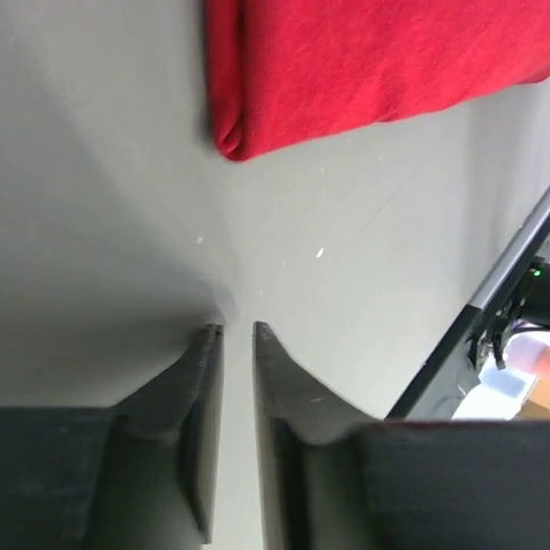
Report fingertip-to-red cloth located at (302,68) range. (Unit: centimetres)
8.2
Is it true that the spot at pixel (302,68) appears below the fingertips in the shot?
no
